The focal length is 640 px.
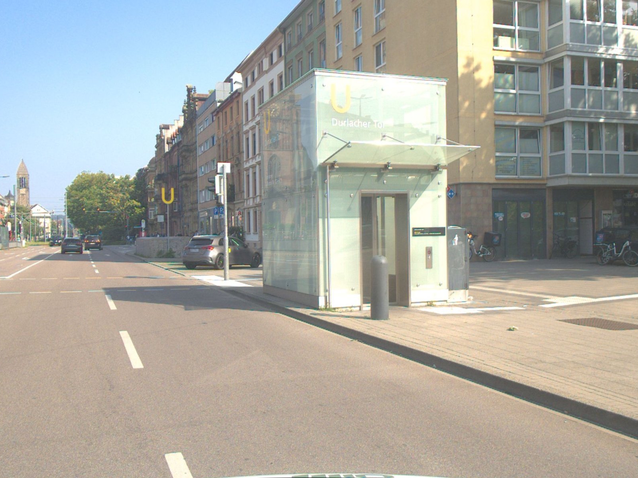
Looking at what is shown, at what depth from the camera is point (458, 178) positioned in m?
27.9

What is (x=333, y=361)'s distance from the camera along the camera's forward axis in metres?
8.19

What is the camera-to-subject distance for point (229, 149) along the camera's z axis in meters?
69.5

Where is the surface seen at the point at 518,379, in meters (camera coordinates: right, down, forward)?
(2.02, 1.36, 6.55)

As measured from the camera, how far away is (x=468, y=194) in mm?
27994

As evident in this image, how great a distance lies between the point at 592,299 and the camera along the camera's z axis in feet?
45.0

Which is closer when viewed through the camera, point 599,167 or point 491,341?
point 491,341

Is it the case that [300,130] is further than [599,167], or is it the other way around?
[599,167]

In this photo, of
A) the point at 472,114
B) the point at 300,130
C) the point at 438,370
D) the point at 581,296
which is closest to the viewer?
the point at 438,370

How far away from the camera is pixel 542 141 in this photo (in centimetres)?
2940

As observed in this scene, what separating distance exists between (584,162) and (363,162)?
1999cm

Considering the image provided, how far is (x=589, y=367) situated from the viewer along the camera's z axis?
23.5 ft

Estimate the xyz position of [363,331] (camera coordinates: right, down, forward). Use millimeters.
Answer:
(675, 1335, 9793)

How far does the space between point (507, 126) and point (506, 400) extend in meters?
24.1

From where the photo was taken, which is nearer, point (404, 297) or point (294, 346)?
point (294, 346)

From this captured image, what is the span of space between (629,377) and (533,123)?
24.2m

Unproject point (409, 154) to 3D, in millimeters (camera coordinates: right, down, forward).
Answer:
(1605, -1426, 11405)

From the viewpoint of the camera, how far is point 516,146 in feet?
94.9

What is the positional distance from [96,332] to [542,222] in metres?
23.5

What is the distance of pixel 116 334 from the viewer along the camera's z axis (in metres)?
10.3

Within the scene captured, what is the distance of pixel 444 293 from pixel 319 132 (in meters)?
3.94

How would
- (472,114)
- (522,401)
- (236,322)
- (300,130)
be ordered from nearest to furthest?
(522,401), (236,322), (300,130), (472,114)

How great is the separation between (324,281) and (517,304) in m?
4.36
